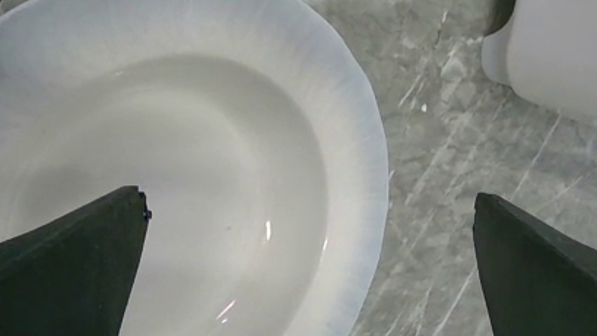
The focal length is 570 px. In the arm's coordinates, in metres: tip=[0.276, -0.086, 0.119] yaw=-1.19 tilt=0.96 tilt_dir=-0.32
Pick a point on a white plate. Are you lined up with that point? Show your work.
White plate: pixel (184, 81)
Where the gripper would land, going straight down: (131, 137)
Offset right in the picture ~ 0.019 m
Offset up in the picture ~ 0.023 m
Picture right, in the arm's axes = (cos(yaw), sin(yaw)) = (cos(-1.19), sin(-1.19)) = (0.372, -0.928)
Picture up, in the arm's axes = (-sin(yaw), cos(yaw)) = (0.928, 0.372)
Move = offset right * picture right + offset up * picture up = 0.019 * (0.372, -0.928) + 0.023 * (0.928, 0.372) = (0.028, -0.009) m
Target = tip + move = (0.276, -0.086) + (0.028, -0.009) = (0.304, -0.095) m
Length of the move = sqrt(0.028**2 + (-0.009)**2) = 0.029 m
Lined up (within 0.02 m)? 0.029 >= 0.02, so no
